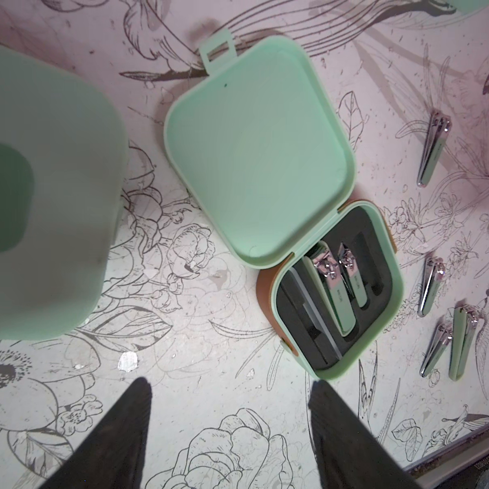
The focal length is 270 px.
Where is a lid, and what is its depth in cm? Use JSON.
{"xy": [258, 148], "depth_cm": 17.5}
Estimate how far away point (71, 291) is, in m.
0.120
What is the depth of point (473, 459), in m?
0.362
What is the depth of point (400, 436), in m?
0.294
